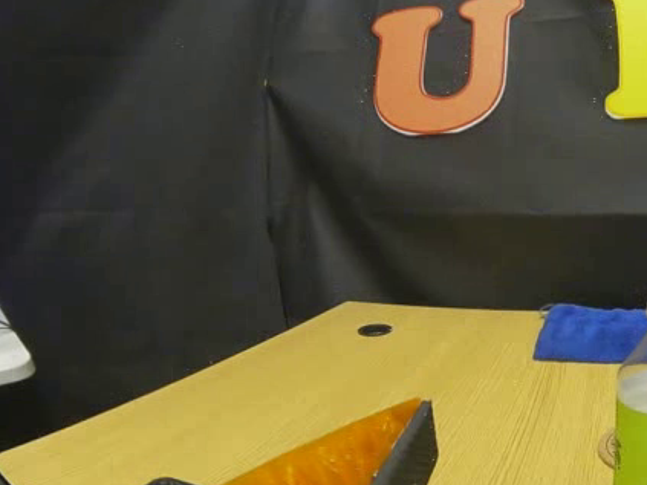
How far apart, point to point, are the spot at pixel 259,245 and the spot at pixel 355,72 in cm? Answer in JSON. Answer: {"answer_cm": 41.5}
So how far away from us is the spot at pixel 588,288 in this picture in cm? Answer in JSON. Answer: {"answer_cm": 62.1}
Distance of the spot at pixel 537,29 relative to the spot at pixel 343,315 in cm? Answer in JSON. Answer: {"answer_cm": 59.0}
